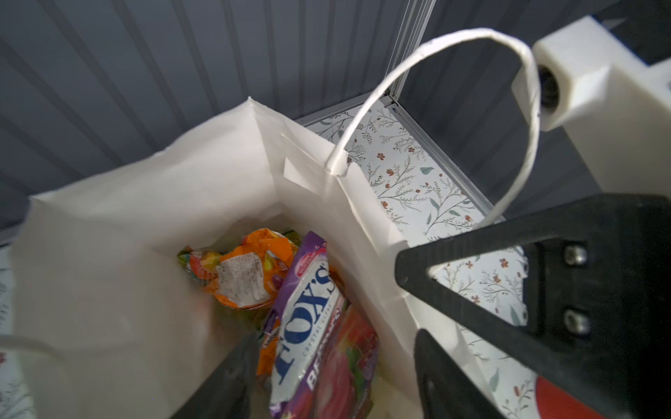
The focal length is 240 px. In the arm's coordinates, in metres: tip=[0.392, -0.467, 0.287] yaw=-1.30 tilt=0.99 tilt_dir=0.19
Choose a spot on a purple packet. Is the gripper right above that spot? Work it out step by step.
Purple packet: pixel (308, 306)
Going straight down, the gripper lands at: (321, 349)
Offset right in the picture ≈ -0.009 m
Offset up in the picture ≈ 0.024 m
Picture right, in the arm's axes = (cos(yaw), sin(yaw)) = (cos(-1.30), sin(-1.30)) = (0.267, -0.964)
Picture up, in the arm's axes = (-sin(yaw), cos(yaw)) = (0.964, 0.267)
Move = offset right × picture right + offset up × picture up = -0.009 × (0.267, -0.964) + 0.024 × (0.964, 0.267) = (0.021, 0.015) m
Goal = tip + move = (0.392, -0.467) + (0.021, 0.015) = (0.413, -0.452) m
Length of the move = √(0.021² + 0.015²) = 0.026 m
Lined up (within 0.02 m)? 0.026 ≥ 0.02, so no
